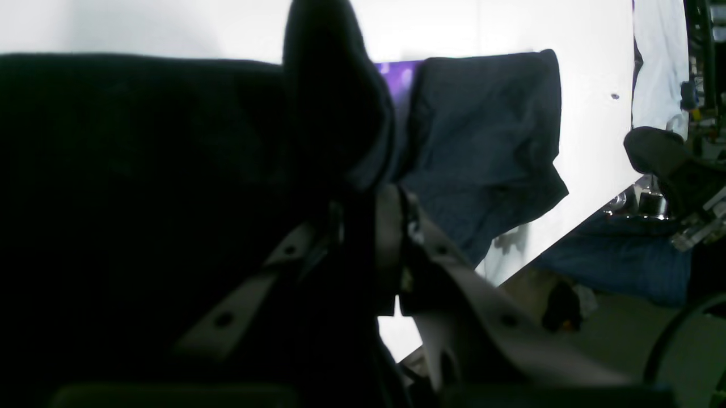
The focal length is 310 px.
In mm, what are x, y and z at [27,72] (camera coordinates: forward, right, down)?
(103, -117, -46)

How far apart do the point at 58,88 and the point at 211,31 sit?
0.06 m

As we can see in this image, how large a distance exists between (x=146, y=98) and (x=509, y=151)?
259mm

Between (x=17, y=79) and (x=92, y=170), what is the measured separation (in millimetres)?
36

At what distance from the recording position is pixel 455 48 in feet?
0.75

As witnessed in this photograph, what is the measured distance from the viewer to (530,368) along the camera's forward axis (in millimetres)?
50

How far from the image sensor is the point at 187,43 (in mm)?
128

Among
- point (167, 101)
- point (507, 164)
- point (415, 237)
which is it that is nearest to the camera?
point (415, 237)

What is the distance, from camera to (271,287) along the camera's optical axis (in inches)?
2.82

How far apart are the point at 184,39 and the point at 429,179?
0.486ft

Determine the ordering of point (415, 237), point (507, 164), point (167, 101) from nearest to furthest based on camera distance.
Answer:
point (415, 237), point (167, 101), point (507, 164)

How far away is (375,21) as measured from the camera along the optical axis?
0.605 feet

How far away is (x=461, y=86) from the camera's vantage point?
22.6cm

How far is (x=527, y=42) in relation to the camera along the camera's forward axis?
290 millimetres

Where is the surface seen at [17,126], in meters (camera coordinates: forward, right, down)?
(0.103, -0.120, -0.028)

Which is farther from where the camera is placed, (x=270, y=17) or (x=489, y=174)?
(x=489, y=174)

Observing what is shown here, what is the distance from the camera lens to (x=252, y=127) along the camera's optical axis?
14.5 centimetres

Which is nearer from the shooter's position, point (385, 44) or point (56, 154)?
point (56, 154)

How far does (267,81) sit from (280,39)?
2.4 centimetres

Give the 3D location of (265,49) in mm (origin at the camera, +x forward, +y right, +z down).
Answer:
(146, -49, -75)

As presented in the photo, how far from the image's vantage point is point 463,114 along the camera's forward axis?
0.23 m

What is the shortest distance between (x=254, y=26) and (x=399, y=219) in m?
0.12

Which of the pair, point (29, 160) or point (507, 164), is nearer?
point (29, 160)
